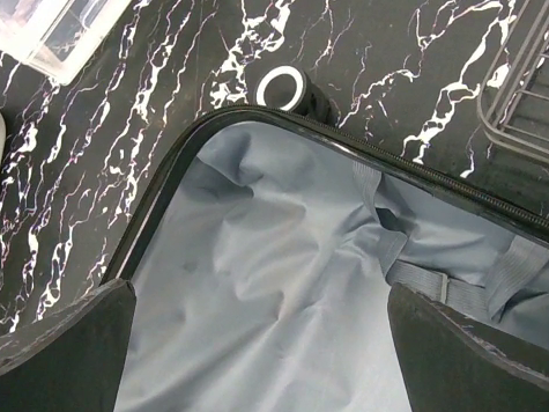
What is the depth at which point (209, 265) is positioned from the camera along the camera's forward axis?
0.412m

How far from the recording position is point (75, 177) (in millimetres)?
555

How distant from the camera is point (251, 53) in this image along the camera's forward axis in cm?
48.6

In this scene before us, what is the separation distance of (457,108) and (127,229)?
0.955 ft

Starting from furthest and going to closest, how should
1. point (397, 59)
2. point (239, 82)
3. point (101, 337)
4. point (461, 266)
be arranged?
1. point (239, 82)
2. point (397, 59)
3. point (461, 266)
4. point (101, 337)

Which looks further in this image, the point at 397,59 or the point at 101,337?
the point at 397,59

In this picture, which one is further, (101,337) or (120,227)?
(120,227)

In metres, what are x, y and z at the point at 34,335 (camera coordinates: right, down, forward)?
(-0.053, 0.028, 0.096)

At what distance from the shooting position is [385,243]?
0.355 metres

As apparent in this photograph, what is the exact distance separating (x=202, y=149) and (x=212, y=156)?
0.011 meters

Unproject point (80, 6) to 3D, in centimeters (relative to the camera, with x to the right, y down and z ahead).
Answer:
(-22.7, -23.2, 53.6)

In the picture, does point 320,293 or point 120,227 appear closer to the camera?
point 320,293

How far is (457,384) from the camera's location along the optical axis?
0.316 feet

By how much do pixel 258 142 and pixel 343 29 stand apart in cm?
16.7

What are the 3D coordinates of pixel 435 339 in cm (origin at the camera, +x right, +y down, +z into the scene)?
(3.9, 3.3, 10.9)

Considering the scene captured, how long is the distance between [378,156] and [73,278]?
40.3 centimetres

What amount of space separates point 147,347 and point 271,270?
0.424ft

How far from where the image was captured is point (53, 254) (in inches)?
21.50

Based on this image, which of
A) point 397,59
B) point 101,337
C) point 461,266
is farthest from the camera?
point 397,59

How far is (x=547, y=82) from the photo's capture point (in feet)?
1.210

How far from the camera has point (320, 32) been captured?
0.458m

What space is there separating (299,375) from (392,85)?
270 millimetres

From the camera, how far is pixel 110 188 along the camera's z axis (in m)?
0.529
